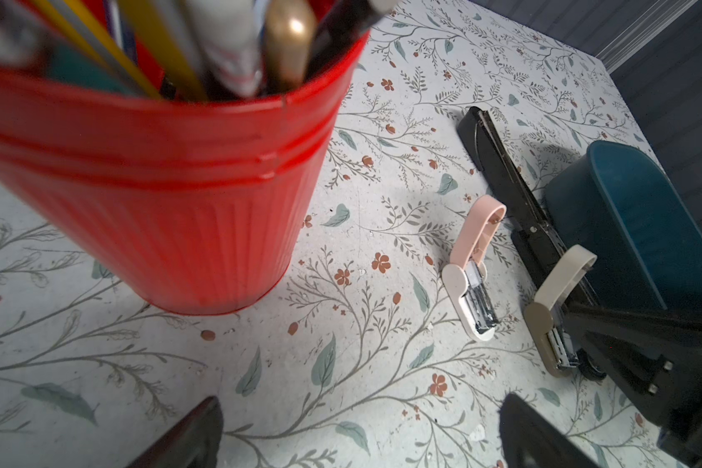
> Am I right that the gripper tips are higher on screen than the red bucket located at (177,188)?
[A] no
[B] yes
[A]
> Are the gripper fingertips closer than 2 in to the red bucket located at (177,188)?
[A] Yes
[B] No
[B]
